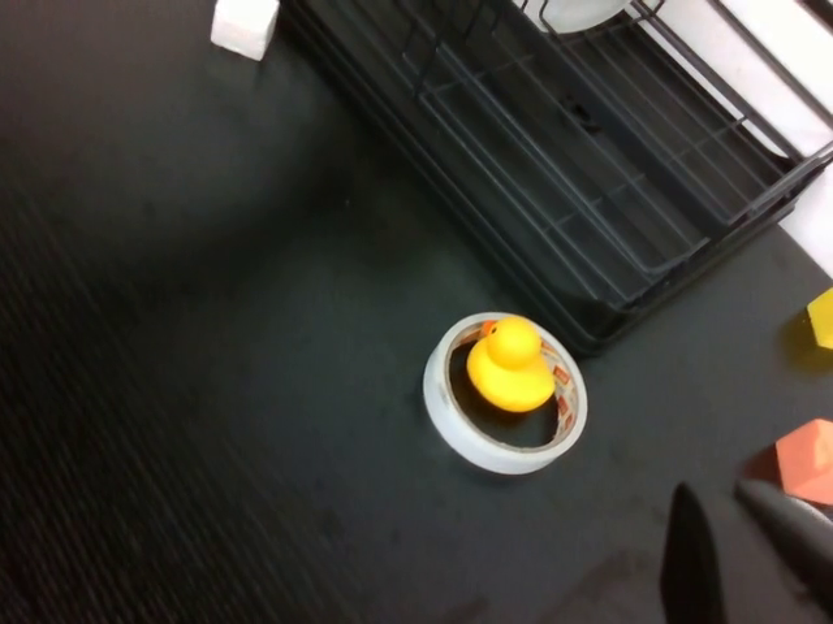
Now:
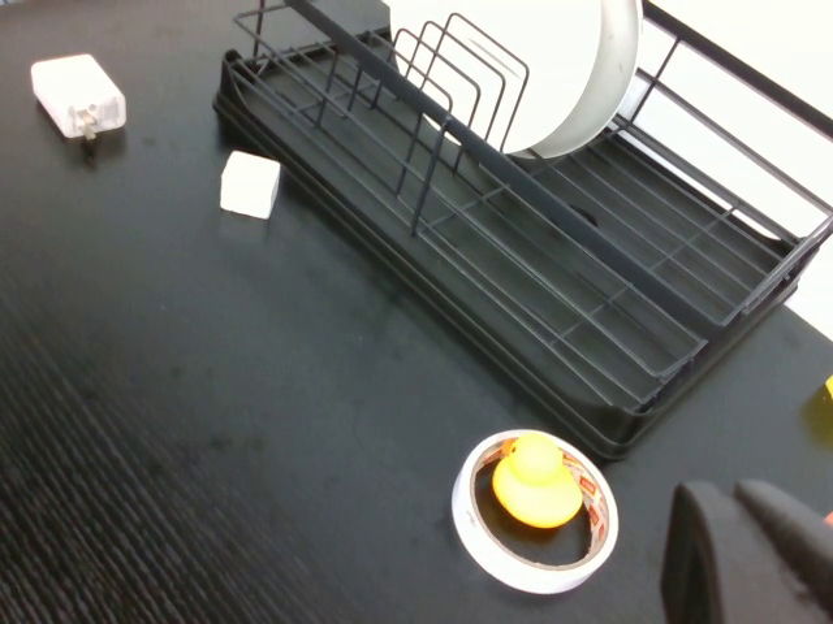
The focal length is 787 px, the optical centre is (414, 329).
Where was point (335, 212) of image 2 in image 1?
[333, 64]
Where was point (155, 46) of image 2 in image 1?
out of view
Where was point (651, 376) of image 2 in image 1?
[642, 273]
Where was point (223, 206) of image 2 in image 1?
[213, 39]
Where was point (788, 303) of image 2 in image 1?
[782, 223]
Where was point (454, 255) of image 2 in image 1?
[455, 127]
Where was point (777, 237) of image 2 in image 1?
[782, 153]
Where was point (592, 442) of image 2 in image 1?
[571, 335]
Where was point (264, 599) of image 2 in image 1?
[226, 448]
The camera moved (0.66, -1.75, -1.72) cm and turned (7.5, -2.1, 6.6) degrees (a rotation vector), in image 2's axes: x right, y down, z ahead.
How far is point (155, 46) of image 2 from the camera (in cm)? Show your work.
Match in image 1: out of view, so can't triangulate
Estimated depth ≈ 67.3 cm
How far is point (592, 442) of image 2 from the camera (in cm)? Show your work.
Match in image 1: (571, 335)
Lens distortion: small
Without the rotation = (571, 335) rotated by (-7.5, 2.1, -6.6) degrees = (608, 419)
Parallax in y = 419 − 442 = -23 px
Pixels from centre = 419 − 329 = 90 px
Depth = (focal length × move down − pixels from centre × move ahead) / parallax = (787 × (-1.75) − 90 × (-1.72)) / (-23) = (-1377.25 − (-154.8)) / (-23) = -1222.45 / (-23) = 53.1 cm
